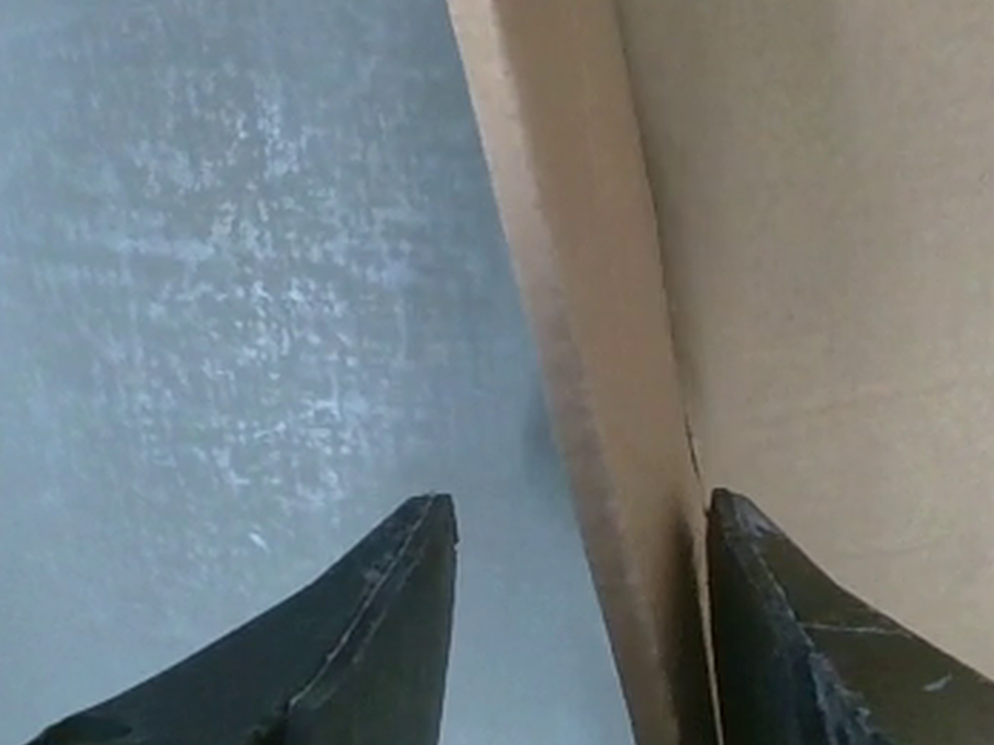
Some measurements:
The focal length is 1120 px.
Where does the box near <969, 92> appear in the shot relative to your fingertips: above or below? above
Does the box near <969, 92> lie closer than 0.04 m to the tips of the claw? no
